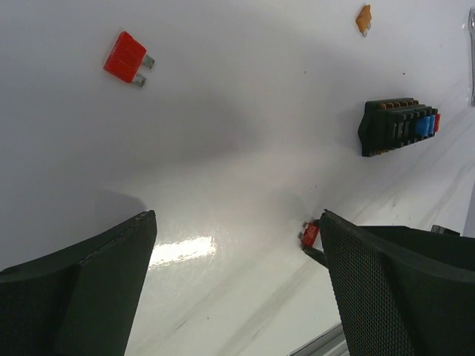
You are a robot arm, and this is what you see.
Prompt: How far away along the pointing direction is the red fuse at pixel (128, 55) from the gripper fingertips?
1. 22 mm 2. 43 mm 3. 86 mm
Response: 2. 43 mm

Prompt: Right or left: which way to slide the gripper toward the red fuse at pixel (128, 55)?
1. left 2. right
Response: 1. left

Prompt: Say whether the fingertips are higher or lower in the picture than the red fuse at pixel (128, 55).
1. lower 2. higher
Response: 1. lower

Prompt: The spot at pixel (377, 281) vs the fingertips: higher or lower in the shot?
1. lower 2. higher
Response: 1. lower

